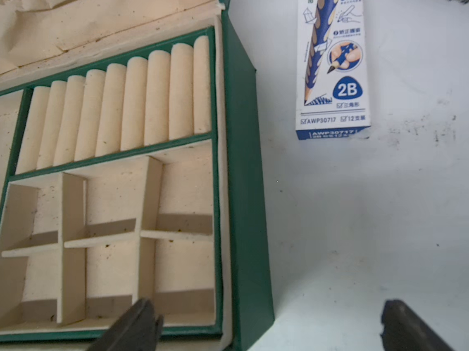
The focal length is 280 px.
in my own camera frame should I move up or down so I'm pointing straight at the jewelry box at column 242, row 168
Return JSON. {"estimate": "up"}
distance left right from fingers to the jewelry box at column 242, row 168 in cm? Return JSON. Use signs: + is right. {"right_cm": -1.3}
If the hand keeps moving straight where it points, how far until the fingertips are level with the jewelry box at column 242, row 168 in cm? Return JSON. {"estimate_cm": 7.5}
